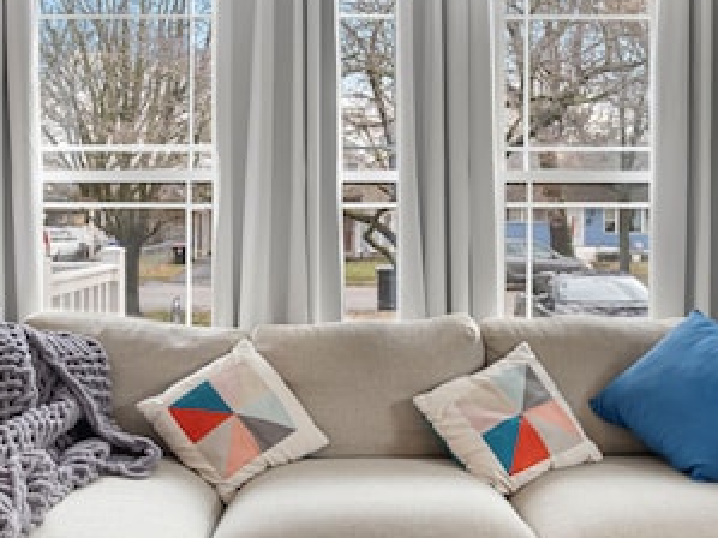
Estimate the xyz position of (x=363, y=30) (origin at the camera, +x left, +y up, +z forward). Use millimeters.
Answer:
(-16, 830, 2827)

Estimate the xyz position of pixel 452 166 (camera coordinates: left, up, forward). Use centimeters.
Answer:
(-30, 33, 267)

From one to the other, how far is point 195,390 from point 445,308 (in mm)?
894

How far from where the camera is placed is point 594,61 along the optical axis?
288 centimetres

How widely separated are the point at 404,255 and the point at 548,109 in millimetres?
756

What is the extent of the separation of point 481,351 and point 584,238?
73 cm

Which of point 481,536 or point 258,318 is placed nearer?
point 481,536

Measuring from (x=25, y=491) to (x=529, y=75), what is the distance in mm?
2083

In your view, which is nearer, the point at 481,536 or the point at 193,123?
the point at 481,536

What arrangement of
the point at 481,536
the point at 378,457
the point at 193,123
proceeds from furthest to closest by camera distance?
the point at 193,123, the point at 378,457, the point at 481,536

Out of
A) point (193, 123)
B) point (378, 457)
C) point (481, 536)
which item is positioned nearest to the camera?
point (481, 536)

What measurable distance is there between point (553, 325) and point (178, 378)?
44.6 inches

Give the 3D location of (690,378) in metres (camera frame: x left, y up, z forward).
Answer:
(-0.87, -0.29, 2.20)

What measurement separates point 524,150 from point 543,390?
3.16 feet

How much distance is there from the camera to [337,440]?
7.68ft

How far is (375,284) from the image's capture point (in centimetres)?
285

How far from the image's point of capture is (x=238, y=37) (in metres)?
2.72

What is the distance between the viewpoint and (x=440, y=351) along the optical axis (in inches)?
94.8

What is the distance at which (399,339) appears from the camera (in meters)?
2.43

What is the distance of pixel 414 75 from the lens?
269cm

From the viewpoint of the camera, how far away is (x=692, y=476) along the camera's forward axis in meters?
2.10

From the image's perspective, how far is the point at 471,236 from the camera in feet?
8.89

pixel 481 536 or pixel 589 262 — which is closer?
pixel 481 536
